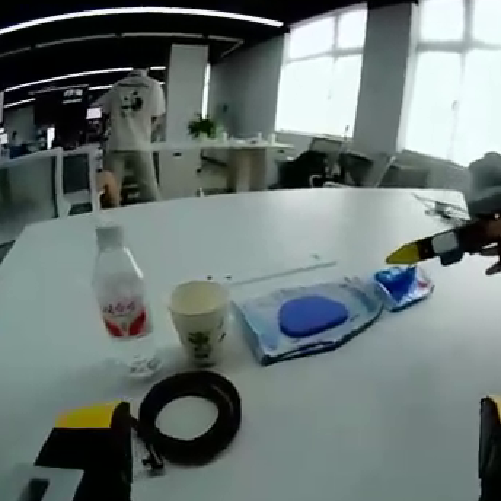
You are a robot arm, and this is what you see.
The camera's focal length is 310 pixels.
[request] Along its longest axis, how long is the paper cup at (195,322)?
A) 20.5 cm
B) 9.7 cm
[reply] B
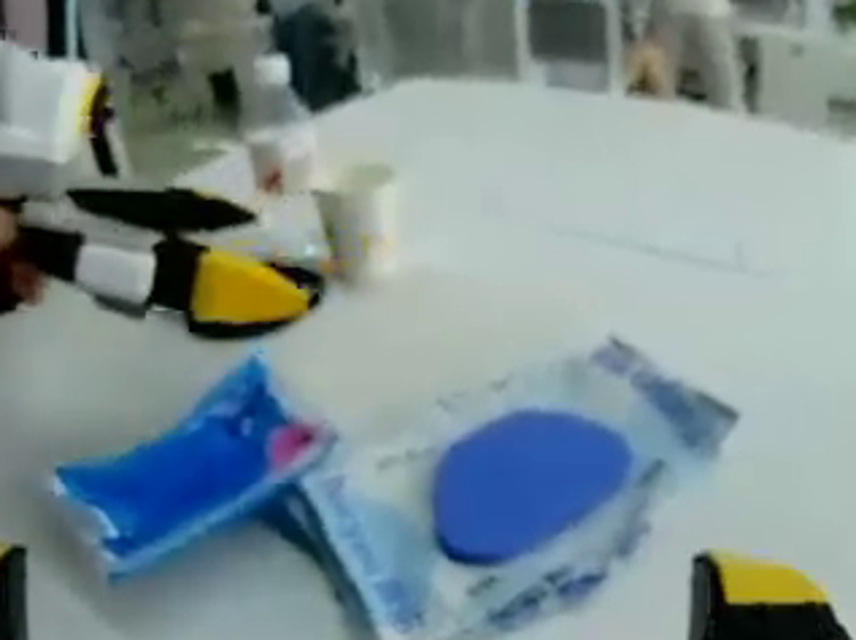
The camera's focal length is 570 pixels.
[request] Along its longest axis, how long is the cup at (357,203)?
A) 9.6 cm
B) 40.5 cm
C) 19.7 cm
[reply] A
